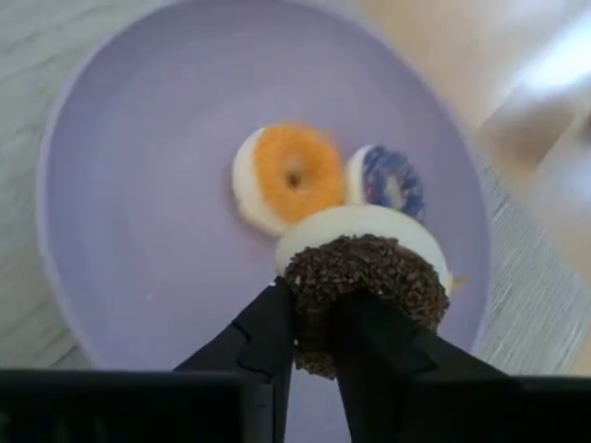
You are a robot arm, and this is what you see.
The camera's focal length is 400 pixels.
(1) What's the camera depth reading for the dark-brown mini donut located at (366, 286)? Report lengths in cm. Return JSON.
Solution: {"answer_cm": 9.2}
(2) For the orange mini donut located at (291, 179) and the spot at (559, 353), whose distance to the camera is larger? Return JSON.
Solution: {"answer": "spot at (559, 353)"}
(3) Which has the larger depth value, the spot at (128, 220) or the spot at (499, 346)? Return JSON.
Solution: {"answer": "spot at (499, 346)"}
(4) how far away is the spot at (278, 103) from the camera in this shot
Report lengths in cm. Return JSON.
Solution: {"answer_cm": 19.5}
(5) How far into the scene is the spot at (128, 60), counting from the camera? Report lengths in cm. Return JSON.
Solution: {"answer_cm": 15.0}
